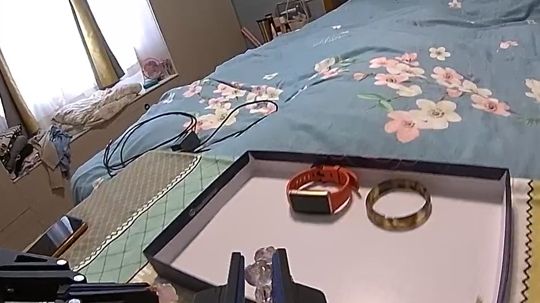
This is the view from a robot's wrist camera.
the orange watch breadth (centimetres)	7.5
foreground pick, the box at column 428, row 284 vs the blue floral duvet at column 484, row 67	box
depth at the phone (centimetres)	45.5
